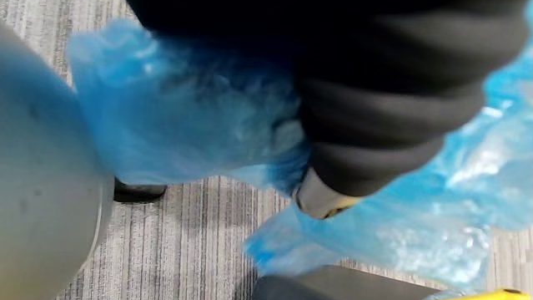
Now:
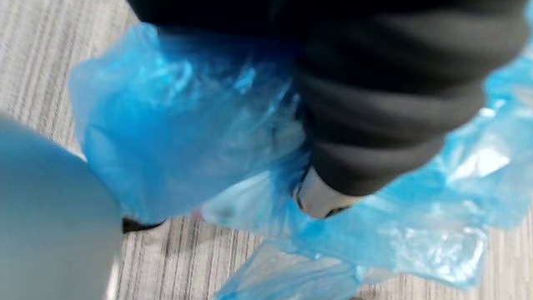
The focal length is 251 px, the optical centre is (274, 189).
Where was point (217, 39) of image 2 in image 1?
moved
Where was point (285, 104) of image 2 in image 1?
moved
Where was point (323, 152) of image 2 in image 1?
on the gripper
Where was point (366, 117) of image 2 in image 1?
on the gripper
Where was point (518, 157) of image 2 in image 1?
moved
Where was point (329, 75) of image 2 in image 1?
on the gripper
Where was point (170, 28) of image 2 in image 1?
on the gripper
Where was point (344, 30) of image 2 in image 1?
on the gripper
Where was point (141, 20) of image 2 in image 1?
on the gripper
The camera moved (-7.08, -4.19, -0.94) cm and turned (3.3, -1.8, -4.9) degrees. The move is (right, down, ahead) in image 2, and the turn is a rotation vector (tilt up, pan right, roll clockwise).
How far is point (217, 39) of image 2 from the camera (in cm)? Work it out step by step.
In image 1: it moved, so can't triangulate
Estimated depth ≈ 6.8 cm
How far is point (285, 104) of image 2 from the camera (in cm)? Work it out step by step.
In image 1: it moved, so can't triangulate
Estimated depth ≈ 7.7 cm
